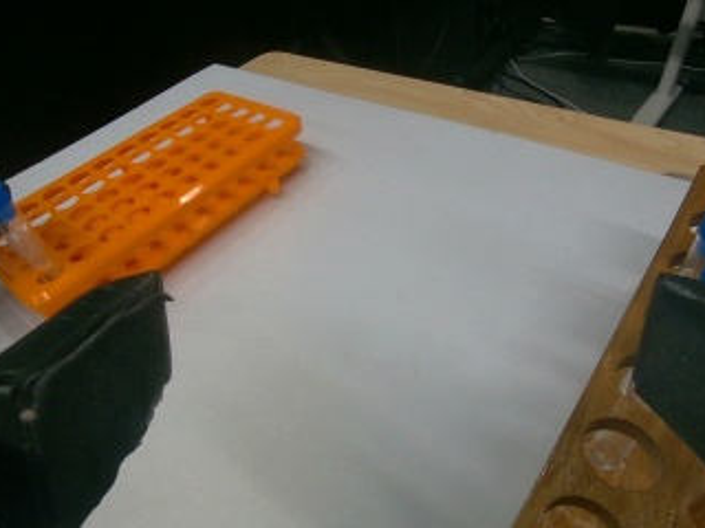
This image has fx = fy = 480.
(1) Please tell me the depth of the spot at pixel (5, 214) as seen from the camera. (in cm)
Solution: 26.1
(2) Which of the two, the spot at pixel (161, 443) or the spot at pixel (562, 53), is further from the camera?
Solution: spot at pixel (562, 53)
(3) ok so the spot at pixel (287, 185) and the spot at pixel (476, 245), which one is further away from the camera in this shot
Solution: spot at pixel (287, 185)
(4) Seen from the camera, which is farther off, the spot at pixel (578, 375) or the spot at pixel (369, 183)?
Solution: spot at pixel (369, 183)
(5) Tell me how far it is between the spot at pixel (5, 214) and the spot at pixel (161, 443). (in cm)
Solution: 15.3
